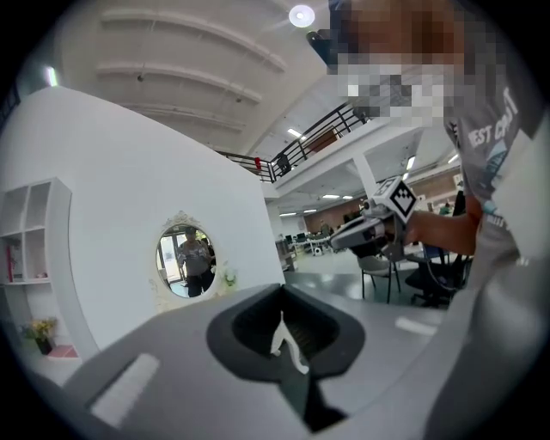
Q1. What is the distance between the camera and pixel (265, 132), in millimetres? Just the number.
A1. 4370

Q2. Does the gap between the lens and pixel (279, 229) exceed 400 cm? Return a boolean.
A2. true

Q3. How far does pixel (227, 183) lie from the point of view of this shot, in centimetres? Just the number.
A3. 129.0

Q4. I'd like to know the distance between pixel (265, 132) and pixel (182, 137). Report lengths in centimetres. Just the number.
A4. 421.7

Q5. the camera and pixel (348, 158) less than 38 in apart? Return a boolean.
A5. false

